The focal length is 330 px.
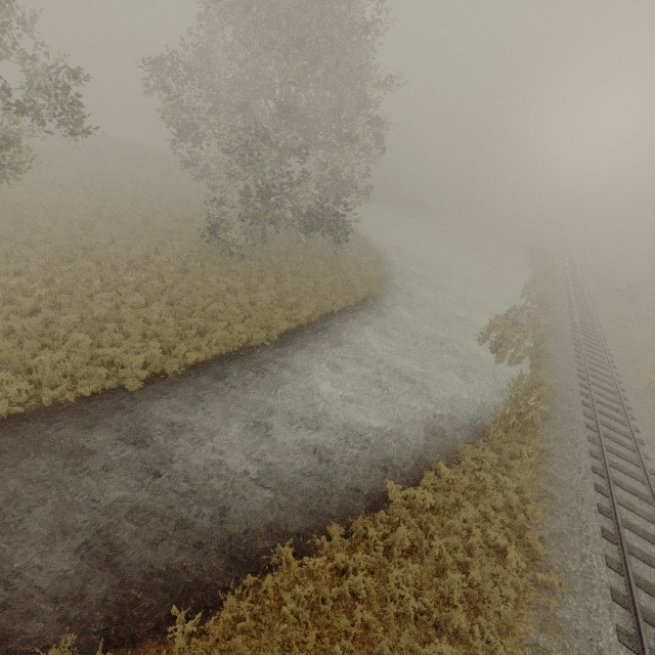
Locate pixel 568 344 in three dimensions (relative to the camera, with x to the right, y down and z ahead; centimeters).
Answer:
(1657, 116, 2252)

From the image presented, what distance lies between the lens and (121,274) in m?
15.9

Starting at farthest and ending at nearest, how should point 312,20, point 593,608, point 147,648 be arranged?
point 312,20
point 593,608
point 147,648

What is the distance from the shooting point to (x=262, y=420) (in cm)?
1173

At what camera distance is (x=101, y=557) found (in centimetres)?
737

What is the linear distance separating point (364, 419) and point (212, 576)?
7.19 metres

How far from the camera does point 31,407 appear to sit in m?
9.84

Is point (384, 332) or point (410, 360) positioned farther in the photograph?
point (384, 332)

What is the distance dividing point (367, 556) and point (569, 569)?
589 centimetres

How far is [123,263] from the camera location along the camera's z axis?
55.5 ft

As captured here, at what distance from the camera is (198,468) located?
9.66 m

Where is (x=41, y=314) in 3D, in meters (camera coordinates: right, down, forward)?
(-11.36, -0.51, 13.01)

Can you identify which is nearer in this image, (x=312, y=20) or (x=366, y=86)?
(x=312, y=20)

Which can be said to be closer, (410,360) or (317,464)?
(317,464)

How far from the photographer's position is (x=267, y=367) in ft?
46.1

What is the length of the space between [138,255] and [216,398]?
433 inches

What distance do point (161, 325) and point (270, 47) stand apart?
1364 centimetres

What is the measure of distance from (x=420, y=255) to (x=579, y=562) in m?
29.9

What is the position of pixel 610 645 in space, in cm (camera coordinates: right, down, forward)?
(666, 748, 771)

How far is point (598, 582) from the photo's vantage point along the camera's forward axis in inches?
351

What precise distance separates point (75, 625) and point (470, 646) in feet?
27.8

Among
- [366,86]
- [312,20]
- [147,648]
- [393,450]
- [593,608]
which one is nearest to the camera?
[147,648]

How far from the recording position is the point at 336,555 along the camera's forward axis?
8.21 metres
